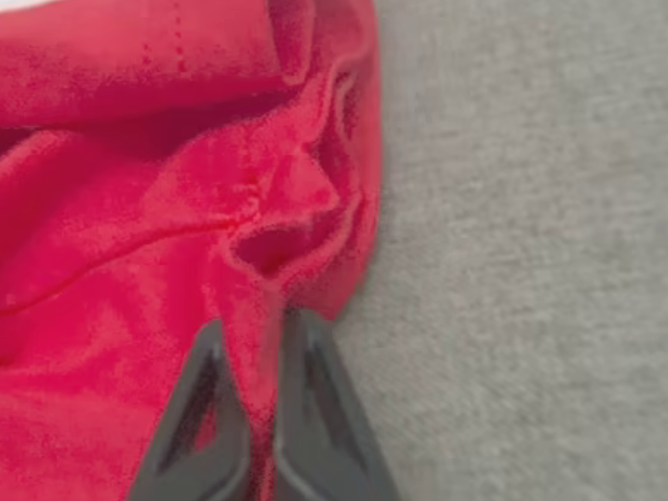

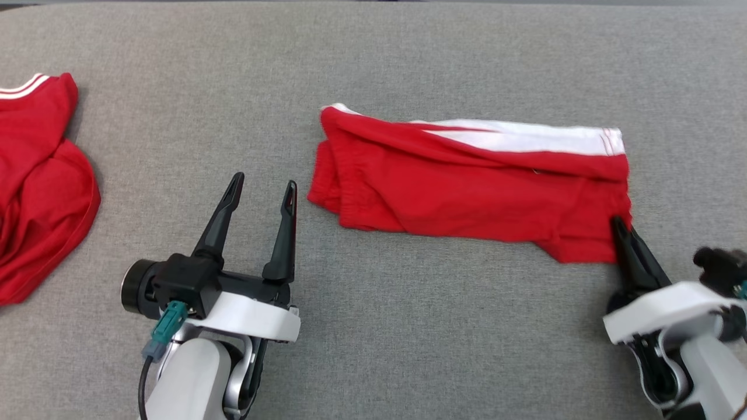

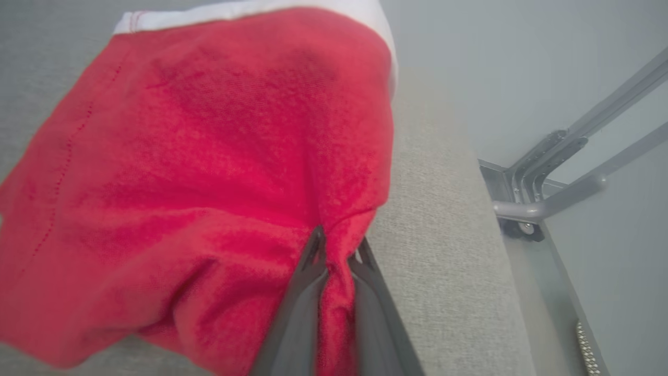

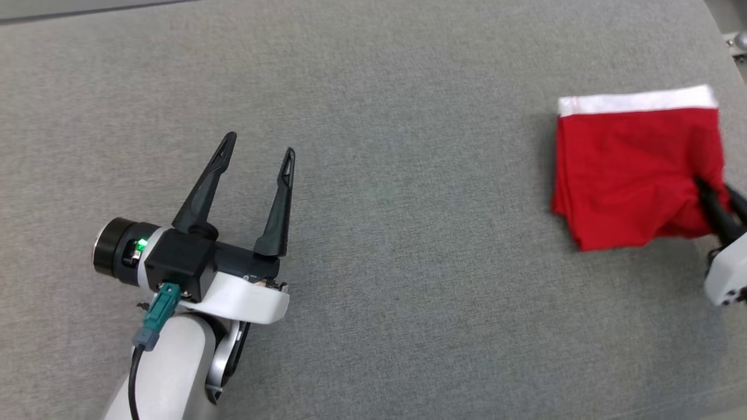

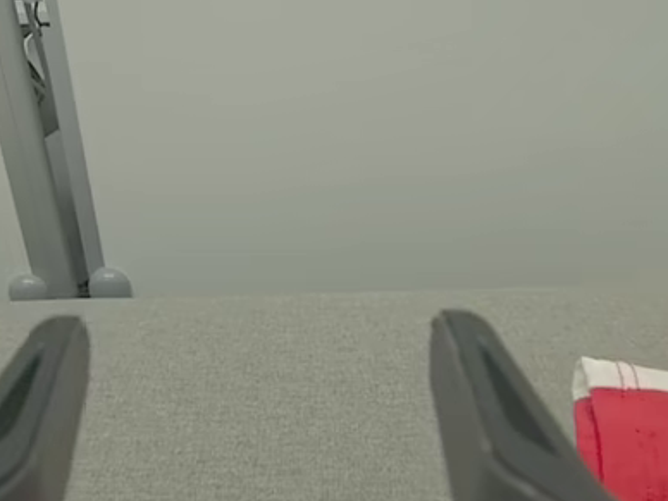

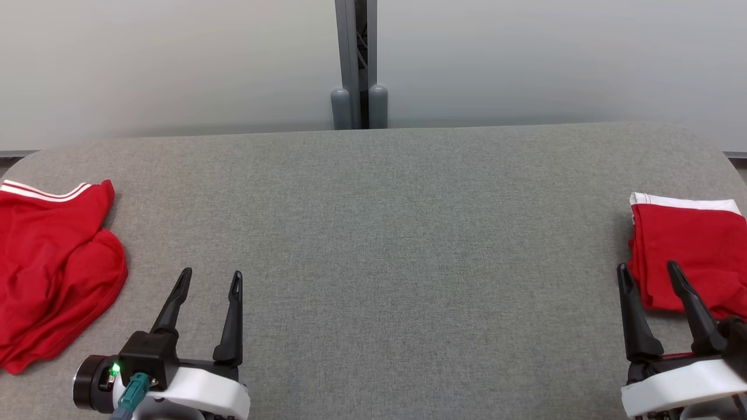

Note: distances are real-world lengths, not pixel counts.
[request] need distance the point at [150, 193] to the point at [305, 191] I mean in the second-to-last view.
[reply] 14.1cm
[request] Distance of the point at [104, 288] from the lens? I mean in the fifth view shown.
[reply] 79.3cm
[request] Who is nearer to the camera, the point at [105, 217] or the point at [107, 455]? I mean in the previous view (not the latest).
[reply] the point at [107, 455]
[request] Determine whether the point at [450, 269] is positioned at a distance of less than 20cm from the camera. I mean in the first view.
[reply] yes
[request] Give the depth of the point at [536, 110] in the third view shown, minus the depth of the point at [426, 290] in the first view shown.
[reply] 45.2cm
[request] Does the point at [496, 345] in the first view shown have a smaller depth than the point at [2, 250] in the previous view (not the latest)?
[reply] yes
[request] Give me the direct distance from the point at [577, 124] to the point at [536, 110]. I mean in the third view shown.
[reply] 10.9cm
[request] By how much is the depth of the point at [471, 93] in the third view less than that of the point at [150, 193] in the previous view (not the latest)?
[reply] 19.8cm
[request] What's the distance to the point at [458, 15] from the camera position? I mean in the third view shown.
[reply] 44.6cm
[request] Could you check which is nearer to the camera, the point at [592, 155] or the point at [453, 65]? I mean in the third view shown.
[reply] the point at [453, 65]
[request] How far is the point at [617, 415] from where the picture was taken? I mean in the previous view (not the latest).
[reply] 27.9cm
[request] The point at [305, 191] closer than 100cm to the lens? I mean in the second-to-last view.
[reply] yes
